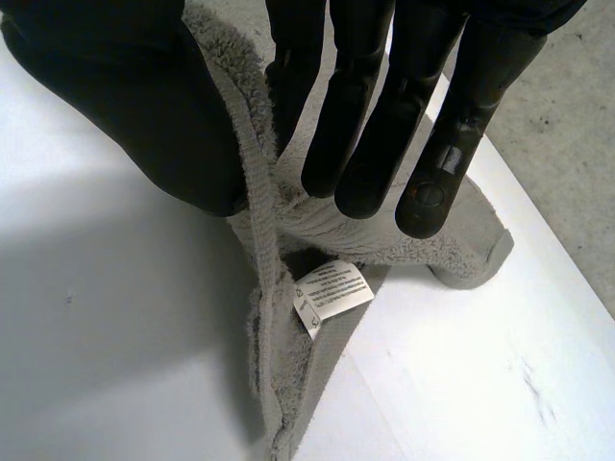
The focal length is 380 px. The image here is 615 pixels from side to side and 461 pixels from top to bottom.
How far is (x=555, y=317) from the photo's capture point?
388mm

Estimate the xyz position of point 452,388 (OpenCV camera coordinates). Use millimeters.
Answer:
(86, 94, 218)

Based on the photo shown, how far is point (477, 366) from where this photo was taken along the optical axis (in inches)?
9.66

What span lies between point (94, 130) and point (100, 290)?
69 mm

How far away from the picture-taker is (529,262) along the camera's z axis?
42.8 cm

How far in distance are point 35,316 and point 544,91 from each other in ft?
2.19

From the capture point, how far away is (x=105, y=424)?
10.7cm

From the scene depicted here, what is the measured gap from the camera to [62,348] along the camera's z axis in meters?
0.11

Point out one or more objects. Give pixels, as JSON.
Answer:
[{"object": "small white sewn-in label", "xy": [332, 293]}]

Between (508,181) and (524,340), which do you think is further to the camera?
(508,181)

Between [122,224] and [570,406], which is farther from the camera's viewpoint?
[570,406]

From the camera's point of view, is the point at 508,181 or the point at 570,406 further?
the point at 508,181

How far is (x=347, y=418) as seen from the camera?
0.529ft

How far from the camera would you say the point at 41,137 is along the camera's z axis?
0.14 meters

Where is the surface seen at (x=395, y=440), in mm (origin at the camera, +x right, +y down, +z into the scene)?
(42, 98, 172)

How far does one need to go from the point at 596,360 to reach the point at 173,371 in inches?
18.25

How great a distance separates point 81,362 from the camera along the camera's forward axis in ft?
0.36

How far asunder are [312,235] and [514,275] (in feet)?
0.93
